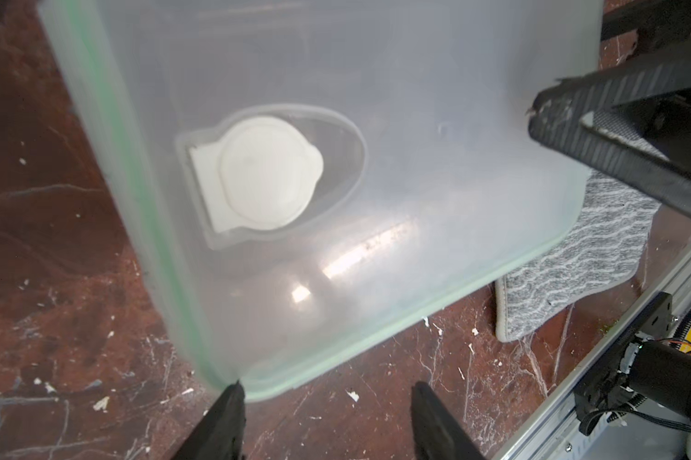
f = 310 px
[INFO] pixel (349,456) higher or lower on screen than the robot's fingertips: lower
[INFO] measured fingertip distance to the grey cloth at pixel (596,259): 34 centimetres
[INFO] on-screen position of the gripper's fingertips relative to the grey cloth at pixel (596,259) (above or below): below
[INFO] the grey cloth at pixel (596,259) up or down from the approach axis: down
